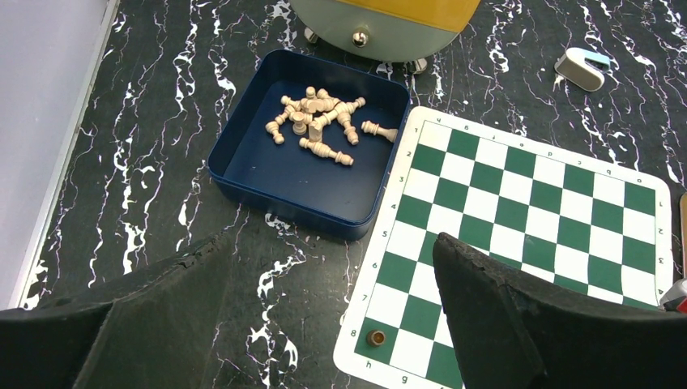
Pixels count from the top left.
axial distance tip to the board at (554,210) (cm) ... 17.2
fingertip plane to the blue tray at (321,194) (cm) ... 18.5
the blue tray left/right of gripper ... left
hand lateral shift for the board (cm; positive means right) ... +26.1
